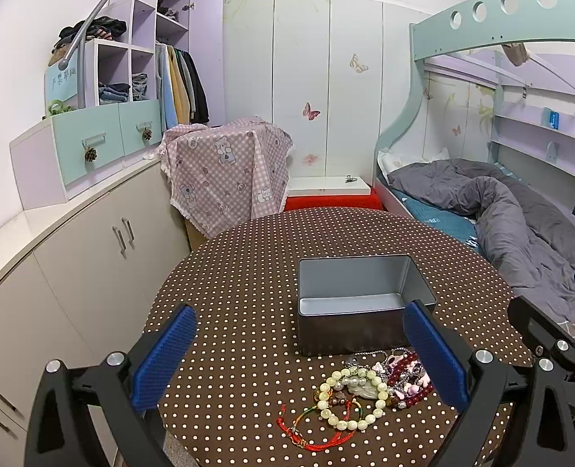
(1) Of point column 417, row 223 and point column 417, row 429, is the latter farther from the camera?
Solution: no
(2) If I'm looking through this camera, how far away is point column 220, row 178?
Solution: ~116.1 centimetres
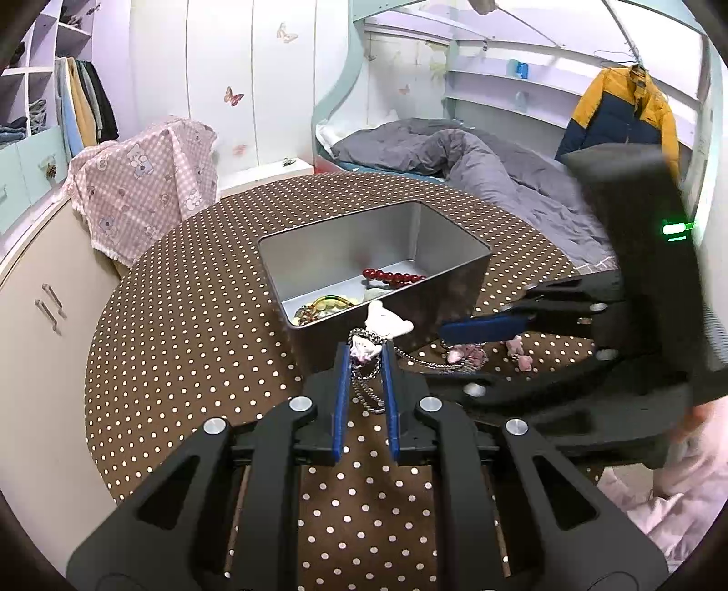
(3) Of point column 314, row 111 and point column 303, row 316, is the latter farther from the camera?
Solution: no
(4) If I'm looking through this camera, how far away is point column 163, row 95?
Solution: ~98.9 centimetres
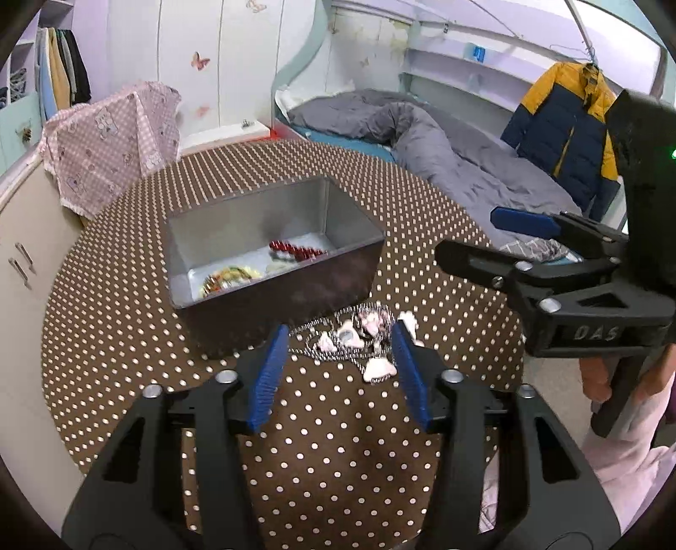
(5) Of point column 305, row 46 and point column 200, row 344, is the latter farther from the camera?
Solution: no
(6) If I'm looking through this camera, how far away is point column 265, row 240?
Solution: ~23.7 centimetres
